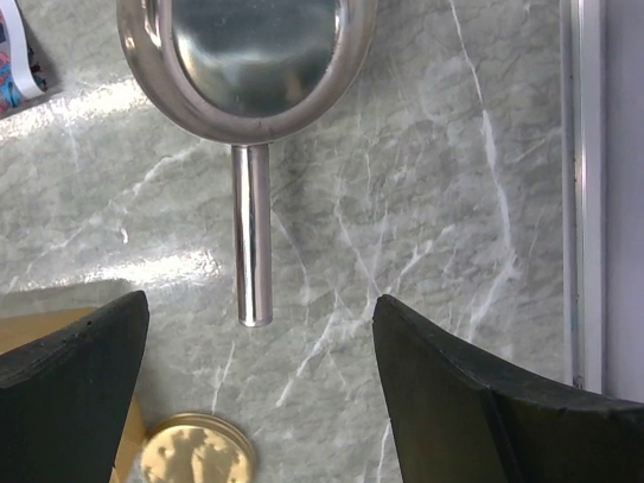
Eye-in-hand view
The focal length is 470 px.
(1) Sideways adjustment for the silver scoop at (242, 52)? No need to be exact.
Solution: Roughly 13 mm left.
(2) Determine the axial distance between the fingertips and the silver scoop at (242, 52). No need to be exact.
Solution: Approximately 160 mm.
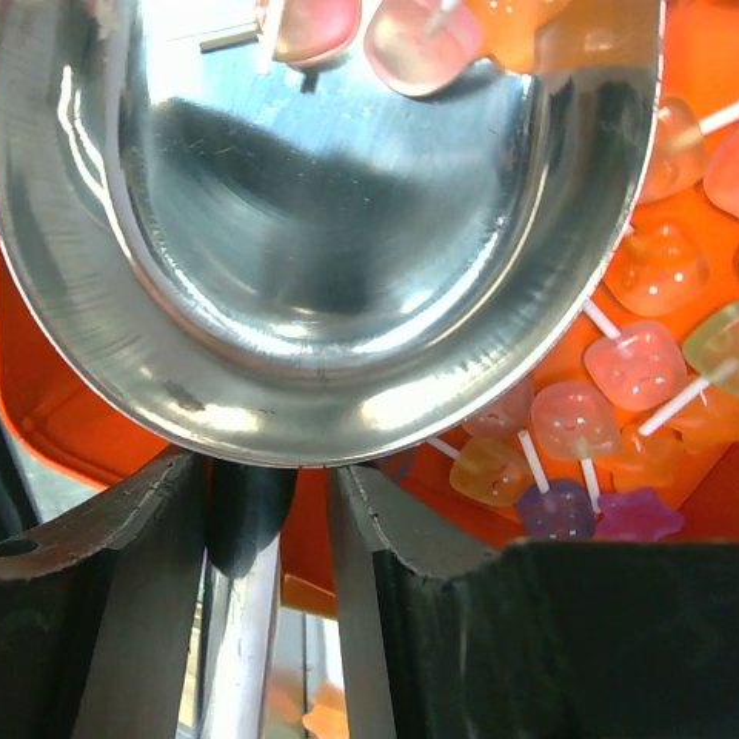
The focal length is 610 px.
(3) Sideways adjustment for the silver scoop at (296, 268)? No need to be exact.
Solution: Roughly 7 mm right.
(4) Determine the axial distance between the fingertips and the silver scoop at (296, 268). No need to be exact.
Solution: Approximately 11 mm.
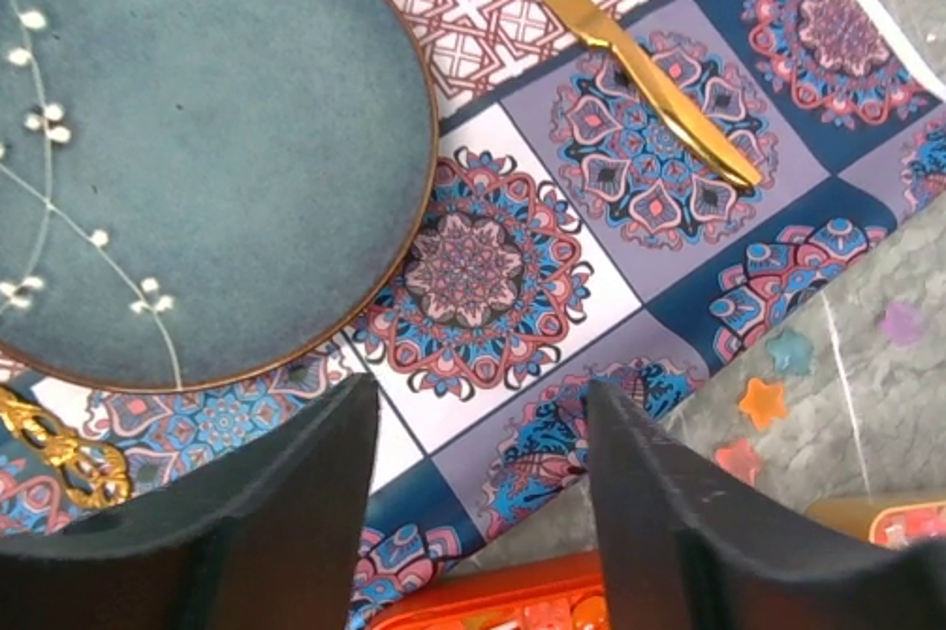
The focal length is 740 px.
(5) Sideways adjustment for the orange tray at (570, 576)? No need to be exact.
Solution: Roughly 28 mm right.
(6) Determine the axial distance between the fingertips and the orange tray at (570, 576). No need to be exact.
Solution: Approximately 16 mm.
